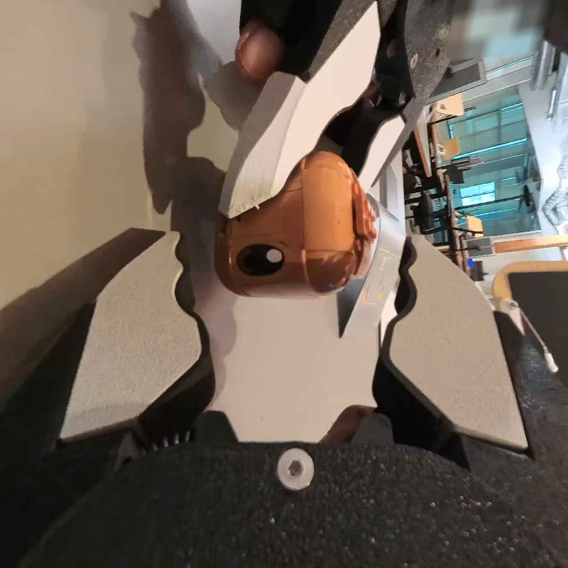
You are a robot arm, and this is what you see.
At what distance from the camera does the spot at pixel column 320, row 325 appear, in centimetres?
=> 27.7cm
Estimate depth: the spot at pixel column 42, row 380. Report lengths in centimetres.
=> 7.1cm
Straight-line distance, the spot at pixel column 170, row 126 to the spot at pixel column 42, row 380, in centimetres?
=> 12.8cm
What's the z-distance of the spot at pixel column 335, row 120 from the camera, in centimetres?
=> 16.7cm
